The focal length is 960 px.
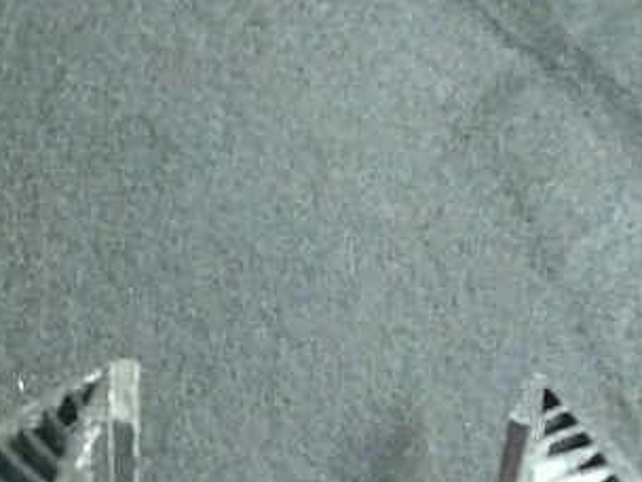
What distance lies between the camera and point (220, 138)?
17.7cm

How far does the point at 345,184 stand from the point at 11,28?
69 millimetres

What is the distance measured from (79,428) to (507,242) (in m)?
0.100

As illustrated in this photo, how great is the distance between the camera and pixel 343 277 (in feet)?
0.572

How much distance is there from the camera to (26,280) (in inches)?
6.31

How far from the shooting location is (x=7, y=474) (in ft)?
0.333

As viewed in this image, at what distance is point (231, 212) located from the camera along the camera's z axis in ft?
0.569

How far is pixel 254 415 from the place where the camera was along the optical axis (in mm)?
163

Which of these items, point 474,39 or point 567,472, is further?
point 474,39

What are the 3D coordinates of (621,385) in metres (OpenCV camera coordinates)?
(0.054, 0.026, 0.182)

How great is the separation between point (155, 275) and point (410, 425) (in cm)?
5.1

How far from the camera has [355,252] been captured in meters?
0.177

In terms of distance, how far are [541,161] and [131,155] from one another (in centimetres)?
7.9

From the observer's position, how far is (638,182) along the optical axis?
0.645ft

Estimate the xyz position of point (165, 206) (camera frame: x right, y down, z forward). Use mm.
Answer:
(-28, -6, 171)

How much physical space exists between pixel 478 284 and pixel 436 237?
0.037ft

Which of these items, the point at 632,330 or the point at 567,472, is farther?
the point at 632,330

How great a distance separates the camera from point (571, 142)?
0.641ft

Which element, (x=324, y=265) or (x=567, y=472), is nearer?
(x=567, y=472)

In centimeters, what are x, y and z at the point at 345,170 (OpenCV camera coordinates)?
(0.4, -1.3, 18.1)
